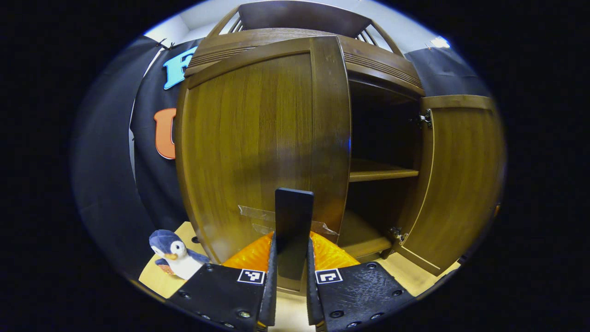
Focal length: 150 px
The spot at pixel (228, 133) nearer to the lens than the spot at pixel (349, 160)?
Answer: No
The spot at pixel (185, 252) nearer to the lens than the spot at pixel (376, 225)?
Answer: Yes
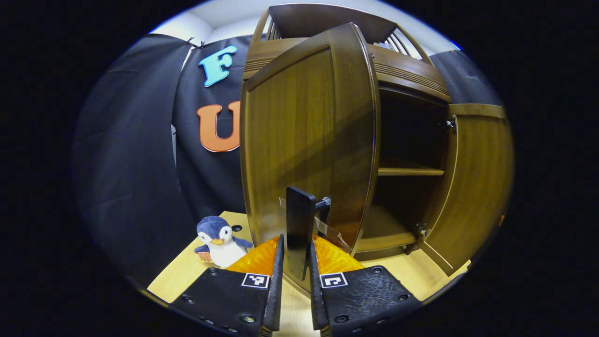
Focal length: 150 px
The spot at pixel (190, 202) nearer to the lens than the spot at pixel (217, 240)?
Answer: No
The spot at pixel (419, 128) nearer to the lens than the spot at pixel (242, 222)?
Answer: Yes
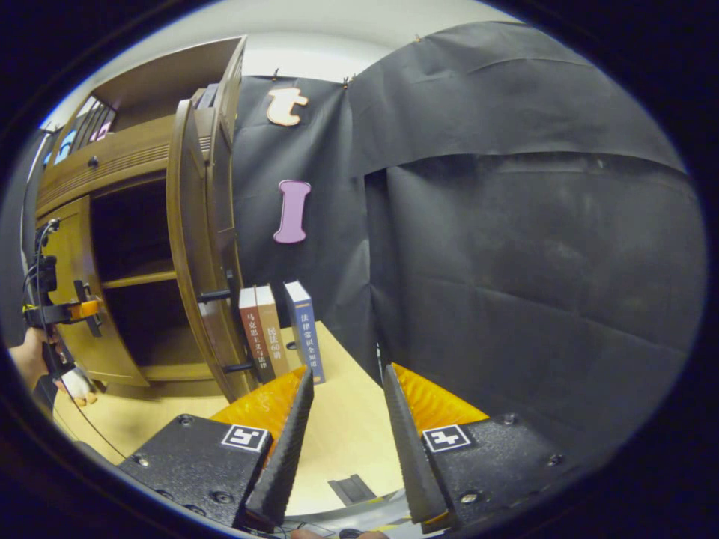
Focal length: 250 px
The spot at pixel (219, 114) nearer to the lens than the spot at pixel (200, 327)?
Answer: No
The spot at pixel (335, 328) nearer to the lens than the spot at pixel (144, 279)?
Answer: No
